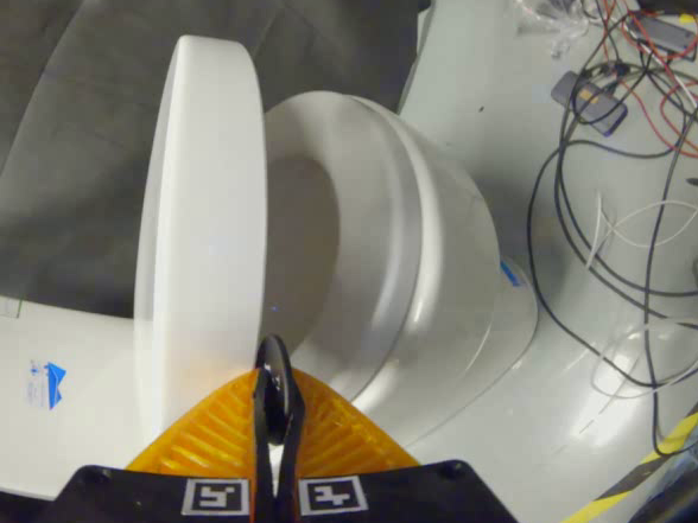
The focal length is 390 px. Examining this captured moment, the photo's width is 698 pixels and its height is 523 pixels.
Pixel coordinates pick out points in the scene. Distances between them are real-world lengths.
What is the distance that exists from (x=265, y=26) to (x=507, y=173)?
513 mm

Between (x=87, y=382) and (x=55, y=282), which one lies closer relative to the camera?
(x=87, y=382)

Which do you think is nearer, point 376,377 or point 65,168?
point 376,377

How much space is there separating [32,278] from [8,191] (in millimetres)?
187

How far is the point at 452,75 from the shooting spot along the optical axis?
659mm

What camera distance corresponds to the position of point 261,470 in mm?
83

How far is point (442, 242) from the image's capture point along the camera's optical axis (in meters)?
0.186

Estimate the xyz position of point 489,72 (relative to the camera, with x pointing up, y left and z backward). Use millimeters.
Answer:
(374, -273, -595)

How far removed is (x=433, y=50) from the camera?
2.317 ft

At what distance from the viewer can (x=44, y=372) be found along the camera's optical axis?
1.096 ft

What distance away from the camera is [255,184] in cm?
12.7

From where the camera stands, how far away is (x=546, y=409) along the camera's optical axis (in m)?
0.424

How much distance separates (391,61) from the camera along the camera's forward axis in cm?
71.7

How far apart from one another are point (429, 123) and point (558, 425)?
2.011 ft

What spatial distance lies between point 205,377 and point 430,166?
0.523 ft

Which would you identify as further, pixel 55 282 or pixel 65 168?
pixel 55 282

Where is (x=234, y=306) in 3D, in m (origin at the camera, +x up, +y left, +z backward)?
(-0.018, 0.037, -0.123)
